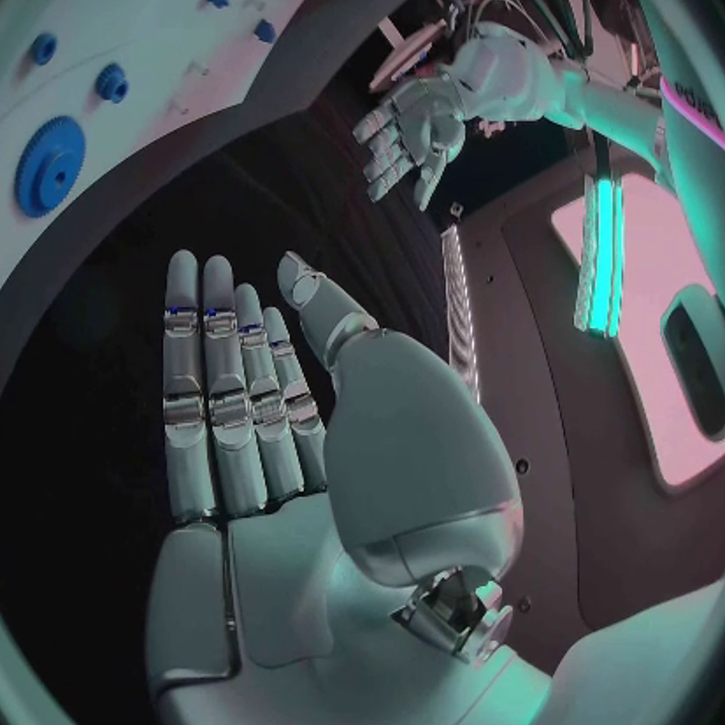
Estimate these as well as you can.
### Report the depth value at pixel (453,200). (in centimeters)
274.6 centimeters

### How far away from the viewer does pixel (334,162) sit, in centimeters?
117.3 centimeters

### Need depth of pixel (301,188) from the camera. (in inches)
35.3 inches

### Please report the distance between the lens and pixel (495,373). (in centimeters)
158.0 centimeters

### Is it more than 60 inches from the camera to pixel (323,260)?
no

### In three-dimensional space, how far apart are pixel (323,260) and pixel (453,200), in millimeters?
2677 millimeters

